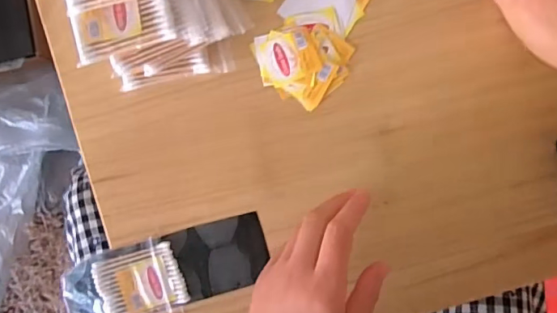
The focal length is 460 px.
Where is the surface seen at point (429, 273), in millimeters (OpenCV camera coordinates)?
(132, 103, 413)

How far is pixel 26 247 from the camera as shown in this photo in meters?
0.83

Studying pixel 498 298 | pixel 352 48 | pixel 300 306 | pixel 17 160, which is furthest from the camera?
pixel 17 160

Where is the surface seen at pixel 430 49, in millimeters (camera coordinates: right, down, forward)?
(127, -90, 390)

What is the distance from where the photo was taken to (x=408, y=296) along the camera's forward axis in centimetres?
41.2

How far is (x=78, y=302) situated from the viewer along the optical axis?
1.277ft

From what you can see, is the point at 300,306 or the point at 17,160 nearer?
the point at 300,306

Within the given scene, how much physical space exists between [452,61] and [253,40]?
0.551 feet

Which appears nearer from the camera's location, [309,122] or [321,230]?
[321,230]

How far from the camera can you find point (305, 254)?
31.5cm

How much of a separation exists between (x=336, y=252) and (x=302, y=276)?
1.08 inches

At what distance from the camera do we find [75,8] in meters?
0.31

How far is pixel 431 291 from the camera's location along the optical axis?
16.28 inches

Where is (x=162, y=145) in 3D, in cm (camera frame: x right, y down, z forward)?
(-10.1, -0.9, 39.3)

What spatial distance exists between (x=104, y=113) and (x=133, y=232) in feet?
0.34

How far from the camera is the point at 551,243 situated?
39.5 cm

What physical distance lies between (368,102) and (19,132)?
578mm

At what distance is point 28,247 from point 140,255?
0.57m

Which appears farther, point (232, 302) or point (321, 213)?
point (232, 302)

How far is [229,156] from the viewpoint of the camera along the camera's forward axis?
0.39m

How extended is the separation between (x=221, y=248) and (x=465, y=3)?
11.35 inches

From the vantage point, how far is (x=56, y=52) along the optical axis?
1.248ft

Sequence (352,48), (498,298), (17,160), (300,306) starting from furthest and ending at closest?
(17,160) → (498,298) → (352,48) → (300,306)
